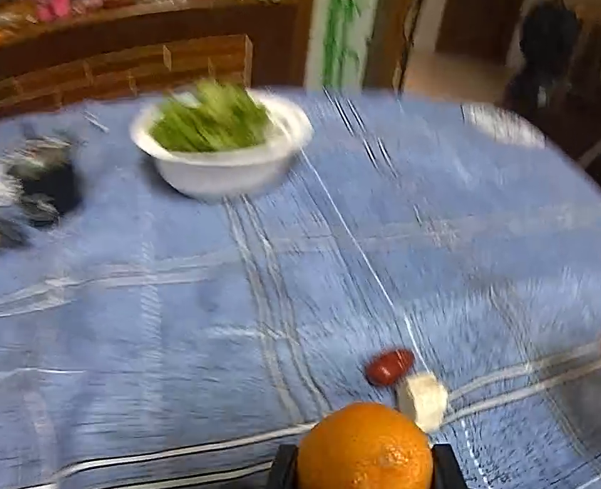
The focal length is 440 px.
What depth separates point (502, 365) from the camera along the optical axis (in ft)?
0.772

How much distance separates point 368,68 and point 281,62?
31.3cm

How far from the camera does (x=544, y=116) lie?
103.91 inches

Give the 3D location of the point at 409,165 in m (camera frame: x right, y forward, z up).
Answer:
(0.105, 0.425, 0.081)

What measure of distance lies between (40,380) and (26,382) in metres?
0.012

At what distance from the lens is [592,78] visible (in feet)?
8.858

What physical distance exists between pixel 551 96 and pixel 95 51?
3022 mm

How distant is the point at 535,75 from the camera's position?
2.757 meters

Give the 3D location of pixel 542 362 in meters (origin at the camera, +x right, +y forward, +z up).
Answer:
(0.152, 0.239, -0.069)

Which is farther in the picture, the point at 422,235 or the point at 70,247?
the point at 422,235

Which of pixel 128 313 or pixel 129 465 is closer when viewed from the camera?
pixel 129 465

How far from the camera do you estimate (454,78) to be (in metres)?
3.565

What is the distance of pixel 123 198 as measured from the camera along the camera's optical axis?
0.353 meters

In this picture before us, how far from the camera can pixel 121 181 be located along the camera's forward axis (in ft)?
1.226

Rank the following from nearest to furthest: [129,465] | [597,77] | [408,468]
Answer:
[408,468] < [129,465] < [597,77]

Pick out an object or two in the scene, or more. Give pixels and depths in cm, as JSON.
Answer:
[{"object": "dark cup", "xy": [48, 184], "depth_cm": 31.8}, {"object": "red date", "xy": [390, 366], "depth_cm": 21.9}, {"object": "pale fruit chunk", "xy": [422, 402], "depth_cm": 19.4}, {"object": "blue checked tablecloth", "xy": [197, 320], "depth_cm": 24.7}]

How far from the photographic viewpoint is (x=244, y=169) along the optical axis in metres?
0.346

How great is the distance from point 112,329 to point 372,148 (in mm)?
312
